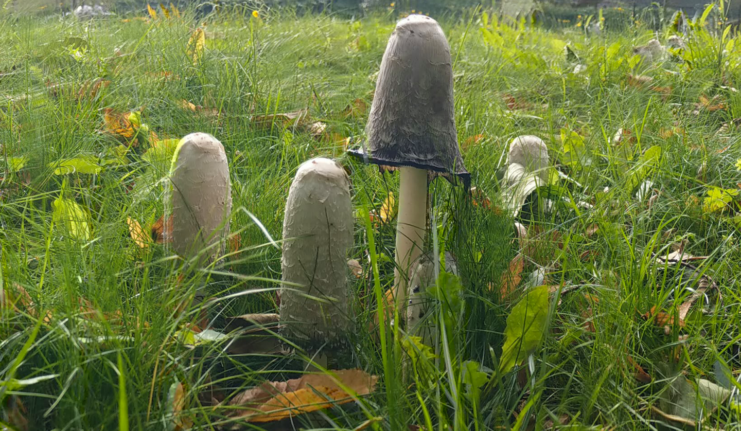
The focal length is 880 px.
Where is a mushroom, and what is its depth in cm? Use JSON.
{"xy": [413, 128], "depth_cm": 55.9}
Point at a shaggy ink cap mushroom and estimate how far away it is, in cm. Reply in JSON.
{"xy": [317, 258], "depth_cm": 53.2}
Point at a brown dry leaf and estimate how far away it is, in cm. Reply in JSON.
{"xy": [301, 395], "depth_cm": 49.5}
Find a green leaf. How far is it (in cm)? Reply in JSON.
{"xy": [525, 327], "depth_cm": 53.0}
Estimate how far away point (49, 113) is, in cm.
78.3
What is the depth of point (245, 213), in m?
0.645
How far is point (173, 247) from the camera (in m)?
0.599
